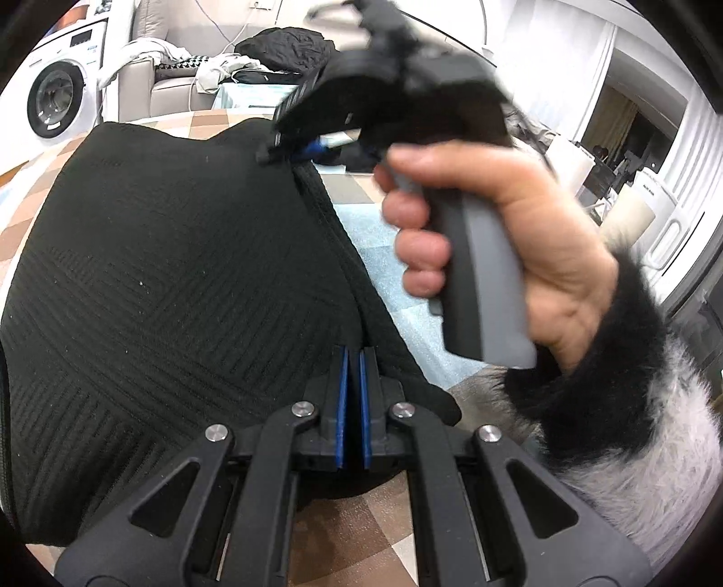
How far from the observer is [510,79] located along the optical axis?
2.55 m

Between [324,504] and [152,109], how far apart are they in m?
1.90

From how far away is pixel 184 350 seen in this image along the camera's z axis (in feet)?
0.39

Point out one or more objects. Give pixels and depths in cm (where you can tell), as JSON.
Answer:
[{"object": "washing machine", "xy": [54, 100]}, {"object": "checked tablecloth", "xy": [374, 235], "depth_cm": 27.1}, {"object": "black knit garment", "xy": [181, 280], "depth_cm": 14.3}]

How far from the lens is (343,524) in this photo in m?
0.10

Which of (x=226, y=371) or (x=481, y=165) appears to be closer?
(x=481, y=165)

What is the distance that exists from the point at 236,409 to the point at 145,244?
0.13 m

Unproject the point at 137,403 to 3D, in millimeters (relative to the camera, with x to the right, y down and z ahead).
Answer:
(-97, 53, 89)

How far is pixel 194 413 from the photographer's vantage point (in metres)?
0.10

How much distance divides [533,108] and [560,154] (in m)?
3.53

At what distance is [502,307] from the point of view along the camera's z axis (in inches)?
3.95

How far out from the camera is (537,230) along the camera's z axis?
8.9 centimetres

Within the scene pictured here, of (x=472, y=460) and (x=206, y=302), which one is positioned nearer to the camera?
(x=472, y=460)

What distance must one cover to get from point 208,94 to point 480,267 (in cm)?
176.4

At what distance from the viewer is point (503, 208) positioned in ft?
0.33

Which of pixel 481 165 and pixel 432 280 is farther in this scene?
pixel 432 280

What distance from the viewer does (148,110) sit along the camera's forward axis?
3.471ft

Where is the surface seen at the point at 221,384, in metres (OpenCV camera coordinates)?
(-0.061, 0.046, 0.113)
